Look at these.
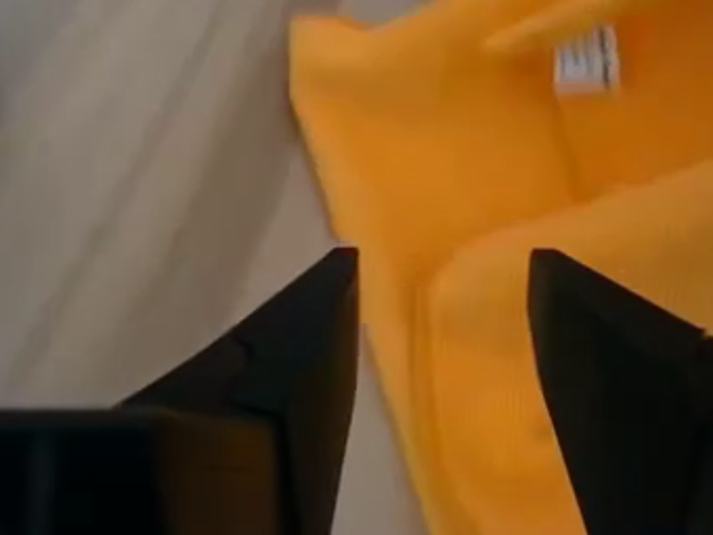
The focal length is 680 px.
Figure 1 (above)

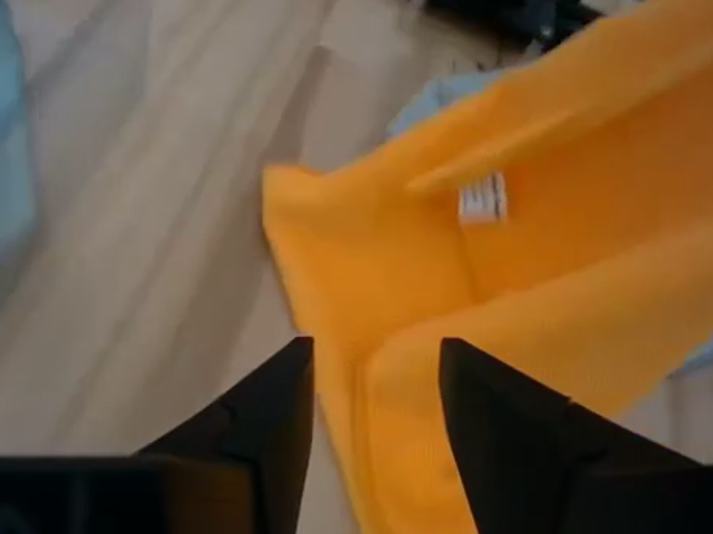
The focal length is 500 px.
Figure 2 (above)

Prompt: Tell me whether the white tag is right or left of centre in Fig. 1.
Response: right

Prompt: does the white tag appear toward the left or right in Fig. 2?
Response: right

